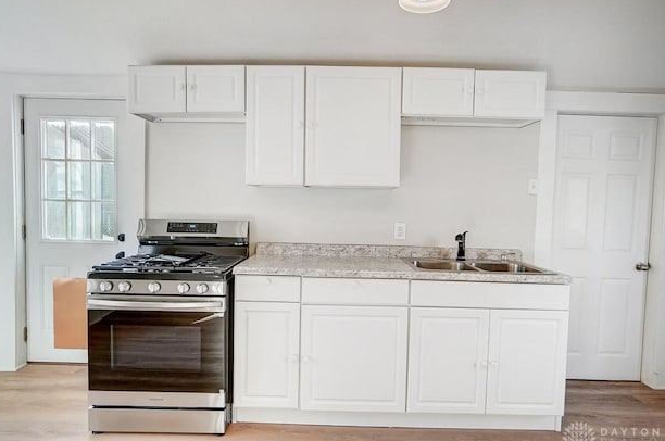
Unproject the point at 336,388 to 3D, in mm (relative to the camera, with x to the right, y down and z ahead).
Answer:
(22, 963, 2201)

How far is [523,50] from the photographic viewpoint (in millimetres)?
2424

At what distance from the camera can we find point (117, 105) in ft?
9.32

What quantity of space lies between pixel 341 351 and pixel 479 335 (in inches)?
30.9

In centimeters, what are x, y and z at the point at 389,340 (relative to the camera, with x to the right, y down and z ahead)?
(32, 68, 218)

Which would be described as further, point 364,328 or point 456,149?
point 456,149

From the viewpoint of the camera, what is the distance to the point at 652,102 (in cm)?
268

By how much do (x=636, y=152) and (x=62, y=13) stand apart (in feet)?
13.1

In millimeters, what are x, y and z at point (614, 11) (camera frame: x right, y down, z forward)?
(1654, -1228, 2232)

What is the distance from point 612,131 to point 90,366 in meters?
3.74

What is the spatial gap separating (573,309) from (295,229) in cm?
218

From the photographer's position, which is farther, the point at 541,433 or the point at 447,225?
the point at 447,225

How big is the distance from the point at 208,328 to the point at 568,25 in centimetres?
277

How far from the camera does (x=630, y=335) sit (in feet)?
9.44

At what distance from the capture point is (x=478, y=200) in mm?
2751

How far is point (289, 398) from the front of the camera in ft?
7.25

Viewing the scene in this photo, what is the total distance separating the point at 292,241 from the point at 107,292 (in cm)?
119

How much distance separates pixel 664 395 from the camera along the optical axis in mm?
2685

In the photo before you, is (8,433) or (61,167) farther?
(61,167)

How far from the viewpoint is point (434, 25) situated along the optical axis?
2.32m

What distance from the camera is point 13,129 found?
2.79m
